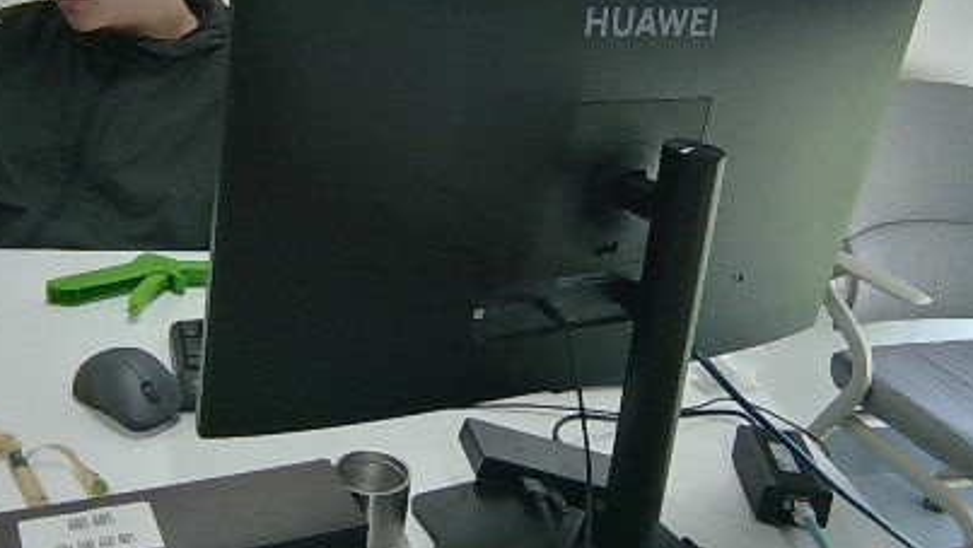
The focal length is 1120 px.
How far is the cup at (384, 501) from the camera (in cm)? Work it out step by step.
Real size ≈ 6.7 cm
Opposite edges: (365, 452), (399, 539)
Apparent size = √((399 − 365)² + (539 − 452)²) = 93 px
Distance = focal length × real size / apparent size = 1120 × 6.7 / 93 = 80.7 cm
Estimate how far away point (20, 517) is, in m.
0.692
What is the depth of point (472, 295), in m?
0.712
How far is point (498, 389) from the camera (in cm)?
75.7
